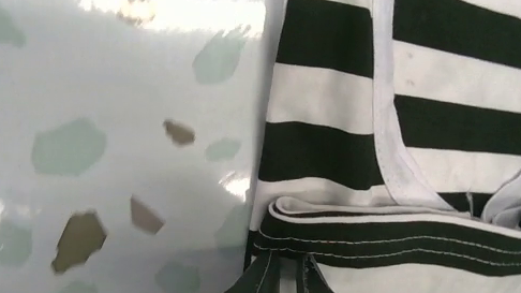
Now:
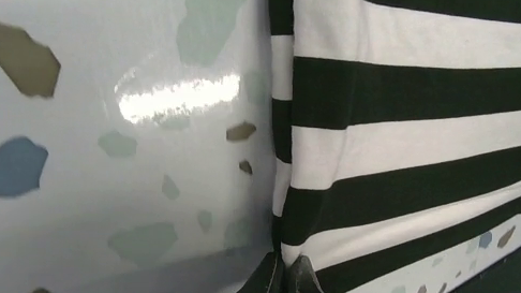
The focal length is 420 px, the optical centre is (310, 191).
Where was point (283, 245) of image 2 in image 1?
moved
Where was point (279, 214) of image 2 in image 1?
moved
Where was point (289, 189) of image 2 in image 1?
moved
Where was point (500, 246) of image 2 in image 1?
out of view
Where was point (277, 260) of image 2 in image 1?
on the gripper
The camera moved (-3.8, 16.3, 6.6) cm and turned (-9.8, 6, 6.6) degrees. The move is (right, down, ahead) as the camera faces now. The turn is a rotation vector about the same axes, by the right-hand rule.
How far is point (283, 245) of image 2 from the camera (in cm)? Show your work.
Same point in image 1: it moved, so can't triangulate
Estimated depth ≈ 14.1 cm
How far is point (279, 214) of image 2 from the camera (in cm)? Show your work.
Same point in image 1: it moved, so can't triangulate
Estimated depth ≈ 14.1 cm
